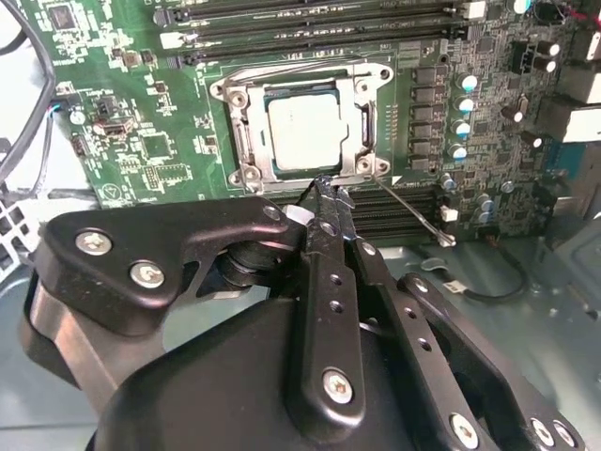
Prompt: How far apart, point to point, are the cpu cover near (365, 113) and the green circuit board near (141, 113), in cm?
Response: 13.2 cm

Prompt: camera to the green circuit board near (141, 113) distance pls
[cm]
Response: 21.9 cm

Prompt: From this vantage point, how far off is the cpu cover near (365, 113), in cm?
Response: 21.3 cm

Prompt: Estimate the distance between the camera and the spot at (36, 120). [cm]
Response: 18.8 cm

